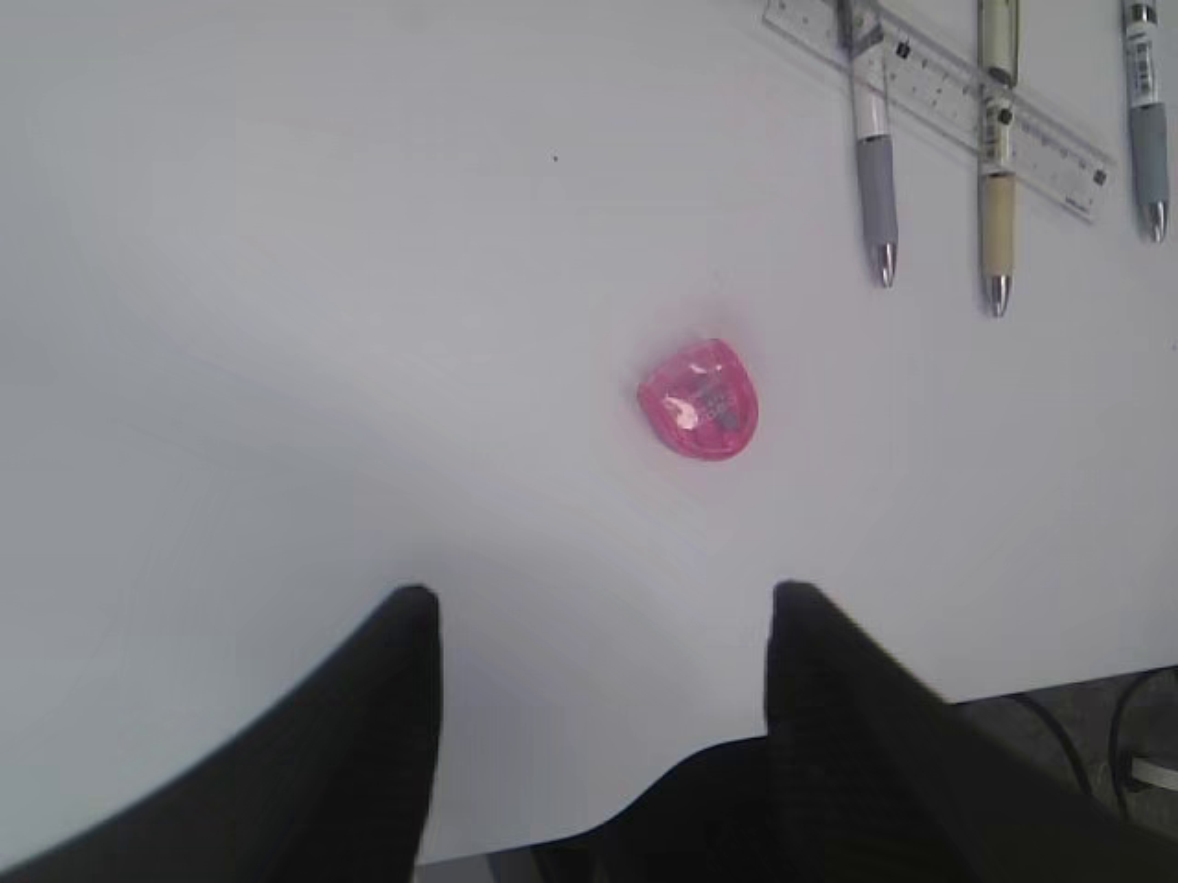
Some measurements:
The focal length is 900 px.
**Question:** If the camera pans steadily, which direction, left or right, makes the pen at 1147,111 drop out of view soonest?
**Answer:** left

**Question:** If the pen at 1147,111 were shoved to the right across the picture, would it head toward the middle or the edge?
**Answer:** the edge

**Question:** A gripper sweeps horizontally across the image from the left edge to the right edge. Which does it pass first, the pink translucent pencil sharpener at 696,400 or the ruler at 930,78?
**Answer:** the pink translucent pencil sharpener

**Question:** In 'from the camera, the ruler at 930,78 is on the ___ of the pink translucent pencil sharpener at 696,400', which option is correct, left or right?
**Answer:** right

